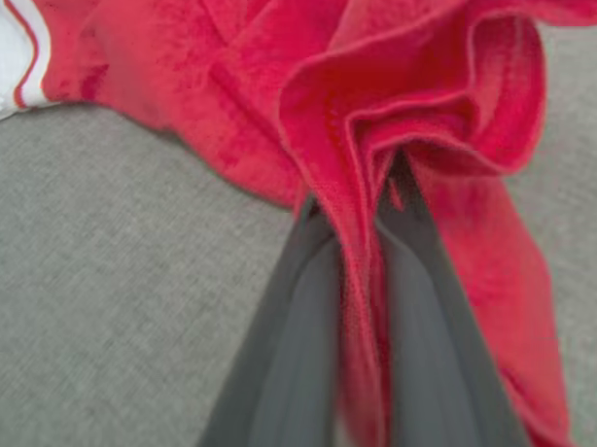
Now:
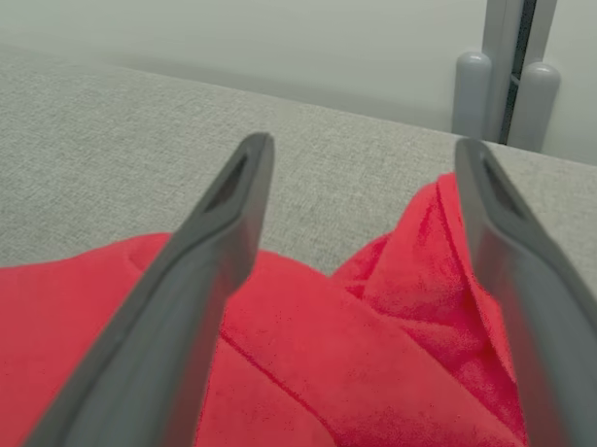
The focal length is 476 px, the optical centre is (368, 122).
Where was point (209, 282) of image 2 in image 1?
on the gripper
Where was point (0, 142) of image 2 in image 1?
out of view
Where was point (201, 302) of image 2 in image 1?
on the gripper
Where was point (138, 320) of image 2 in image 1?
on the gripper
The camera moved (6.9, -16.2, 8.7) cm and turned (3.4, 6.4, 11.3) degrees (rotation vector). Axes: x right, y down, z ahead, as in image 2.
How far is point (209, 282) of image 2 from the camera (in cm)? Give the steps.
Same point in image 1: it moves with the camera, so can't triangulate
Depth by eye ≈ 7.3 cm
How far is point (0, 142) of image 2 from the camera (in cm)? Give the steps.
Same point in image 1: out of view, so can't triangulate
Depth by eye ≈ 28.4 cm
